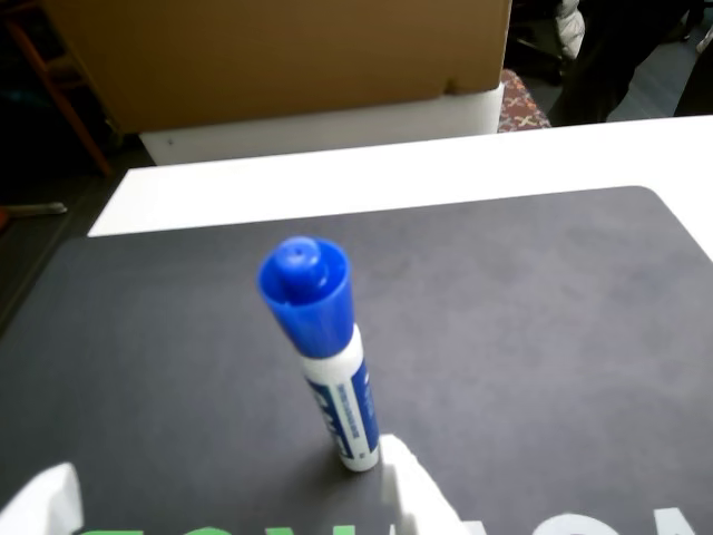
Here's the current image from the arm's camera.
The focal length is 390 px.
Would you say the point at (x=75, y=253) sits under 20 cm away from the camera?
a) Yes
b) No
b

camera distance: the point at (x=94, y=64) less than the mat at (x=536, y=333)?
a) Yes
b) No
b

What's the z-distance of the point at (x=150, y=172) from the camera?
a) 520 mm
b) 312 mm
b

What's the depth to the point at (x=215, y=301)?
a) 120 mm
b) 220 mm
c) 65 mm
b

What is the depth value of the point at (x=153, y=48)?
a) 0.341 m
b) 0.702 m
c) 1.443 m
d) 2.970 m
a

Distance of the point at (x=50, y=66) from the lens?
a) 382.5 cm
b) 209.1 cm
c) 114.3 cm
c

